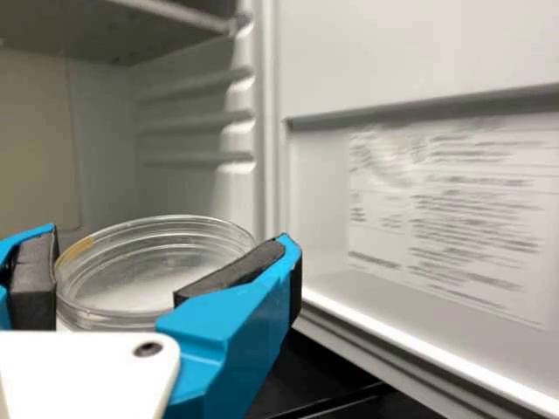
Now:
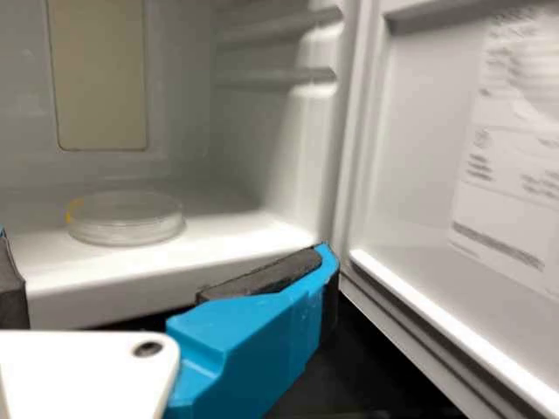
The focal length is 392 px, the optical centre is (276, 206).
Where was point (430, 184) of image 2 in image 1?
[331, 228]
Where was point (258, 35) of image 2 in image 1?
[181, 125]
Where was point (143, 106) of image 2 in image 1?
[76, 188]
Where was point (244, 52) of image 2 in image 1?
[170, 138]
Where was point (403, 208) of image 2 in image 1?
[316, 246]
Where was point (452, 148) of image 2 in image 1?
[340, 204]
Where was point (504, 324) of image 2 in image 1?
[387, 308]
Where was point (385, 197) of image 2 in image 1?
[302, 240]
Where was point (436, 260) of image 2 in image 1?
[342, 277]
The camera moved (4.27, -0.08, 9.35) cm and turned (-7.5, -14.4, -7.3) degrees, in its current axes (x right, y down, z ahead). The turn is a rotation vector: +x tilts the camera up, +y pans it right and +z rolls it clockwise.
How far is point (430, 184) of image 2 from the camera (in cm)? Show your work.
Match in image 1: (331, 228)
Lens distortion: small
Without the rotation = (331, 228) rotated by (7.5, 14.4, 7.3) degrees = (437, 190)
Parallax in x = 437 − 430 = 7 px, too small to triangulate
Estimated depth ≈ 22.5 cm
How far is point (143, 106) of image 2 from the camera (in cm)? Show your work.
Match in image 1: (76, 188)
Lens distortion: small
Without the rotation = (76, 188) rotated by (7.5, 14.4, 7.3) degrees = (192, 122)
Parallax in x = 192 − 143 = 49 px
Pixels from centre = 192 − 276 = -84 px
Depth = (focal length × move right − pixels from centre × move ahead) ÷ parallax = (392 × 4.27 − (-84) × 9.35) ÷ 49 = (1673.84 − (-785.4)) ÷ 49 = 2459.24 ÷ 49 = 50.2 cm
